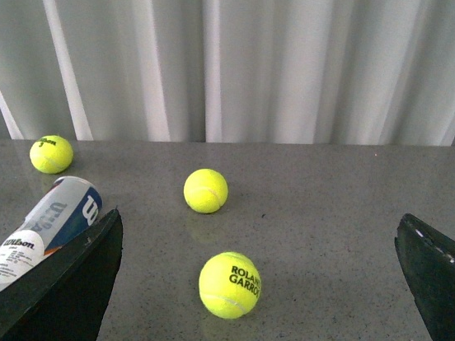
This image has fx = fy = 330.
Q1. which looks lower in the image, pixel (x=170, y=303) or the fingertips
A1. Pixel (x=170, y=303).

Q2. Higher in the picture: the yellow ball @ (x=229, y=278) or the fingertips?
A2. The fingertips.

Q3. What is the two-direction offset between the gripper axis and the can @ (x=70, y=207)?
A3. Left by 21.1 cm, then down by 20.9 cm.

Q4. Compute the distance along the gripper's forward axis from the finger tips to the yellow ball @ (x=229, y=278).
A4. 14.6 cm.

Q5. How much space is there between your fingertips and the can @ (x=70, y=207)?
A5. 38.8 cm.

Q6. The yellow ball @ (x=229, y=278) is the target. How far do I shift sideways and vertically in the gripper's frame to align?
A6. Left by 0.6 cm, then down by 21.3 cm.

